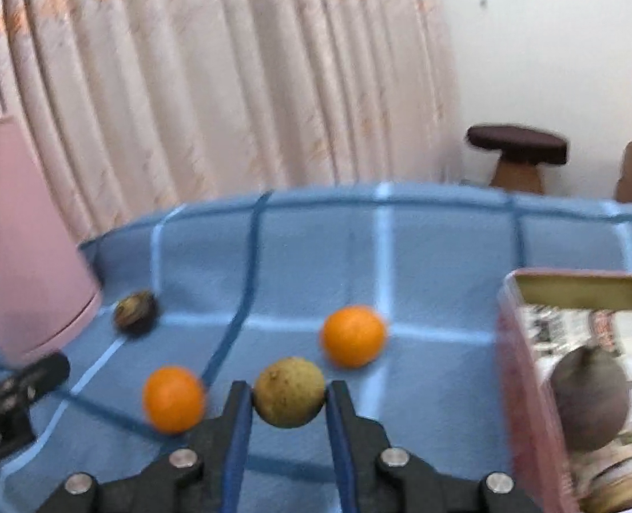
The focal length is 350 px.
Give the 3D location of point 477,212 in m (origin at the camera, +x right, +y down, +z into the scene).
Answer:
(0.123, -0.036, 0.248)

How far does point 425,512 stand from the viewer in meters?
0.054

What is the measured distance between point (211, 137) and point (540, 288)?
3.608ft

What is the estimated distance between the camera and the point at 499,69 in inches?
74.51

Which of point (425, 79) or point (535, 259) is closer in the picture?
point (535, 259)

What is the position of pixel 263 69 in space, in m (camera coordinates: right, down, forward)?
(-0.170, -0.679, 1.126)

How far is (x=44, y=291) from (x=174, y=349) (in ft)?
0.490

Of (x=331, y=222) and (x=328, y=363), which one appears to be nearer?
(x=328, y=363)

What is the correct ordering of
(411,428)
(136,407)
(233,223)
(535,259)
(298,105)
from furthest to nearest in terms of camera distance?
(298,105) → (233,223) → (535,259) → (136,407) → (411,428)

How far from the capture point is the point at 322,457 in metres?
0.149

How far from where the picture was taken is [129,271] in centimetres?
32.9

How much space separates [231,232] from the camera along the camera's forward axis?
296 millimetres

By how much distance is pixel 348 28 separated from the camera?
1.347 m

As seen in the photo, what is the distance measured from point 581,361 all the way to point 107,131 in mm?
1057

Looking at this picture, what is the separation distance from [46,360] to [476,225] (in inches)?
11.41

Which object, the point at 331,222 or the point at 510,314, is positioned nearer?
the point at 510,314

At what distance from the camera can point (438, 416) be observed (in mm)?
161

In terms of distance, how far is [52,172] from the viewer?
27.80 inches

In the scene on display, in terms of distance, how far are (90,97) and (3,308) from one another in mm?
770

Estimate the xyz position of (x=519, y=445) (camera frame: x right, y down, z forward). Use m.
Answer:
(0.095, 0.080, 0.122)

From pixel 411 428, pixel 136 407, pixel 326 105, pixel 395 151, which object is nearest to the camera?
pixel 411 428

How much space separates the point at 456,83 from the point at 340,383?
100.28 inches

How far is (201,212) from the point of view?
320 mm
